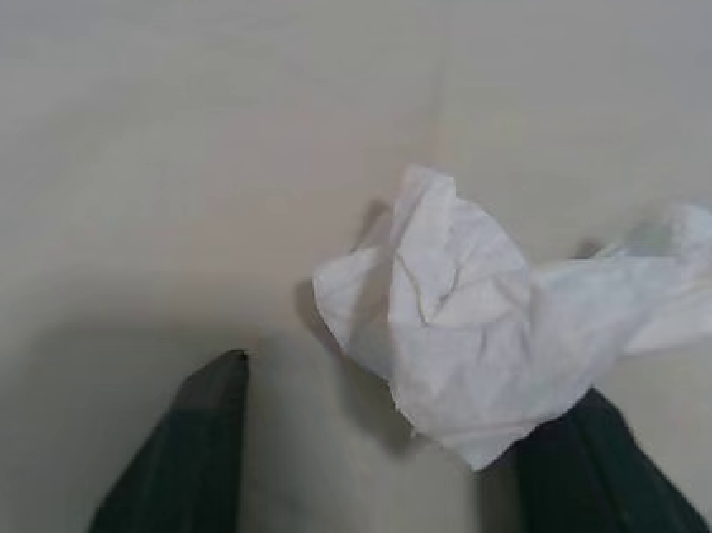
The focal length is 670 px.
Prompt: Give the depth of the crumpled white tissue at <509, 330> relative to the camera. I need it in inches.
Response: 3.3 inches

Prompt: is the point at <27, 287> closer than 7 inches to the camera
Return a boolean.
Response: true

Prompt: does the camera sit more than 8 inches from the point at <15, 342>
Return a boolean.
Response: false

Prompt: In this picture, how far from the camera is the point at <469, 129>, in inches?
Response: 5.5 inches

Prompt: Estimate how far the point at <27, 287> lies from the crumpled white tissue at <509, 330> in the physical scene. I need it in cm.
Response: 7.7 centimetres

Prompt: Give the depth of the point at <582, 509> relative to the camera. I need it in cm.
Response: 7.5 centimetres

